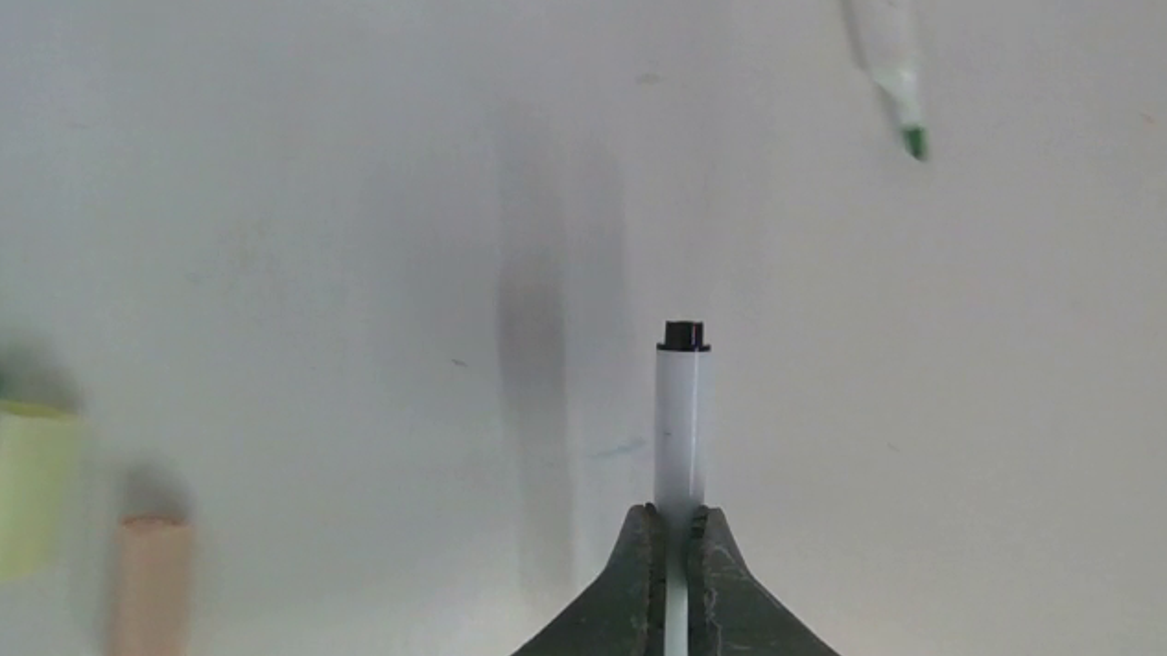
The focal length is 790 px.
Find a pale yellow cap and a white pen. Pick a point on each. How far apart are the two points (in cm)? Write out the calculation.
Pale yellow cap: pixel (32, 430), depth: about 13.5 cm
White pen: pixel (683, 351), depth: about 13.7 cm
Offset across the image: about 11.3 cm
Depth offset = 13.7 - 13.5 = 0.2 cm
Distance = sqrt(offset across the image^2 + depth offset^2) = sqrt(11.3^2 + 0.2^2) = 11.3 cm
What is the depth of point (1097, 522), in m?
0.208
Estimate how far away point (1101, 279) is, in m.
0.198
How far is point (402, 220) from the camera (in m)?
0.154
